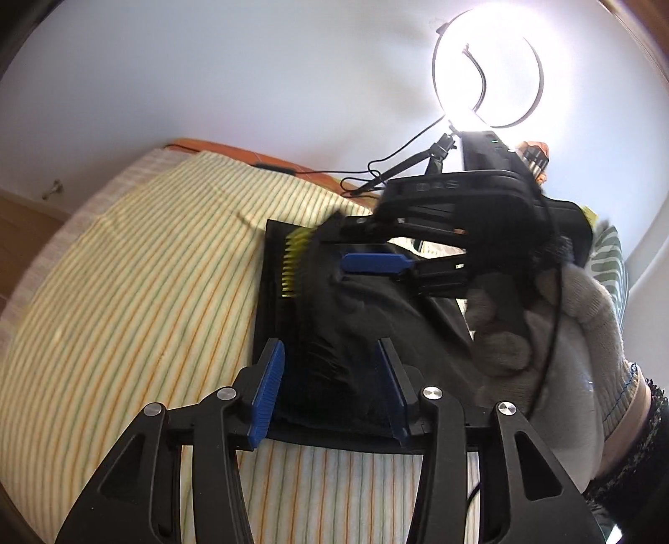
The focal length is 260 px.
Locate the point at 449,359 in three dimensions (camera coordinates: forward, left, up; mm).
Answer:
(224, -117, -79)

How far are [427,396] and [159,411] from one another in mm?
88

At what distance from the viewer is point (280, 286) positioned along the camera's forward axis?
0.677 feet

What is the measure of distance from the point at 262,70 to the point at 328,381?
0.449 m

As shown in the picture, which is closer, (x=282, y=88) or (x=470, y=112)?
(x=470, y=112)

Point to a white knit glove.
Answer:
(608, 334)

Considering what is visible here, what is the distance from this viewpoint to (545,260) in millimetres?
91

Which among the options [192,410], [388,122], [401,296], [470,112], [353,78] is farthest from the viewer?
[388,122]

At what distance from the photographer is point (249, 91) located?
1.101 feet

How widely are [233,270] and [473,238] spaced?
0.616 feet

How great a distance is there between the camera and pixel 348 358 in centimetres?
18.4

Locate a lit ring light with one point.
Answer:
[486,67]

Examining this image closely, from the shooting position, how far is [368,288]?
0.772 ft

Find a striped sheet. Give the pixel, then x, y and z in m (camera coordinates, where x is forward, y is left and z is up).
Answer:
[146,293], at (0.164, 0.144, -0.011)

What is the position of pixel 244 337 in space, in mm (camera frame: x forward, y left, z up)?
(179, 63, -43)

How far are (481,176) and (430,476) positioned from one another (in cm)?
12.1

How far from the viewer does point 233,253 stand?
0.753 ft

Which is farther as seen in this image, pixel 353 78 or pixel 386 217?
pixel 353 78

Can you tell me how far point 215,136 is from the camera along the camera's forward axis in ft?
1.276

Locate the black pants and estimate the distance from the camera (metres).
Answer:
[355,301], 0.226 metres

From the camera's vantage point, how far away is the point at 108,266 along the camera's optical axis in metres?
0.160
